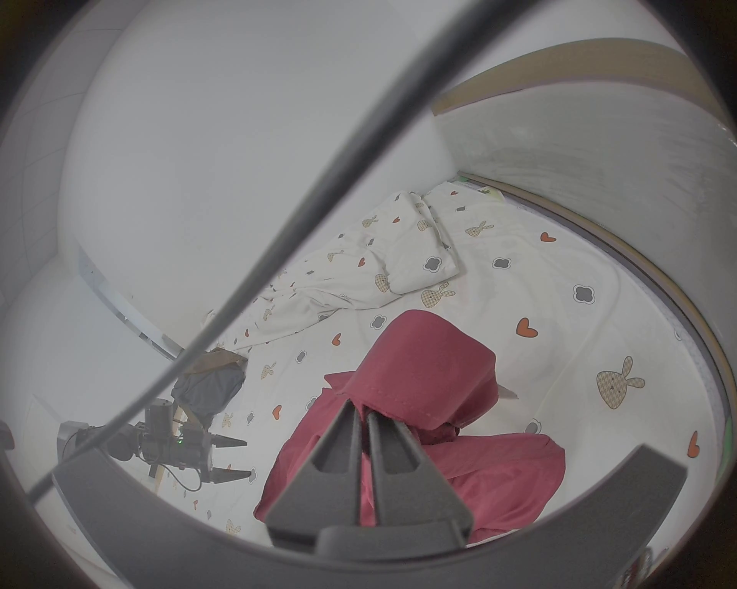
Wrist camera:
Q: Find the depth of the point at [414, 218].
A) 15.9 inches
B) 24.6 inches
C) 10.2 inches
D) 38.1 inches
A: B)
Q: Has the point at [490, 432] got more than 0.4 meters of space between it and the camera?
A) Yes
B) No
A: B)
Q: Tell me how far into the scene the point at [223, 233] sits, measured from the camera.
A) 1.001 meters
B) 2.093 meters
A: A)
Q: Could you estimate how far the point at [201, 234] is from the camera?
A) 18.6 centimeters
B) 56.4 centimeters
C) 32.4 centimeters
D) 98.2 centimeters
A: D)
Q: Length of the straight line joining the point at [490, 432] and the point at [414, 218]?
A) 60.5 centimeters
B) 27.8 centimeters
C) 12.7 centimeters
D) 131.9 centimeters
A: A)
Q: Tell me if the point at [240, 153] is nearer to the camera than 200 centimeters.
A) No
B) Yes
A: B)
